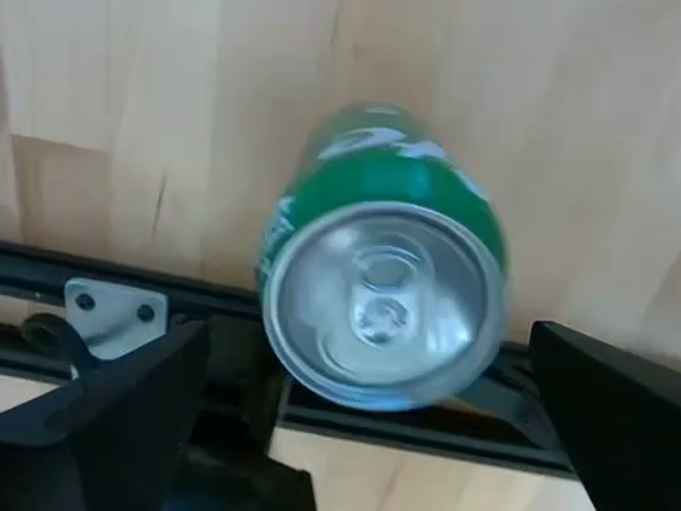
Q: Find the depth of the green can near (x=382, y=312).
A: 0.112 m
Q: checking depth order, the spot at (x=593, y=420) or the spot at (x=81, y=359) nearer the camera?
A: The spot at (x=593, y=420)
Q: Report the depth value at the spot at (x=33, y=381).
A: 0.257 m
Q: Work out which of the spot at (x=294, y=223) and the spot at (x=264, y=50) is closer to the camera.
A: The spot at (x=294, y=223)
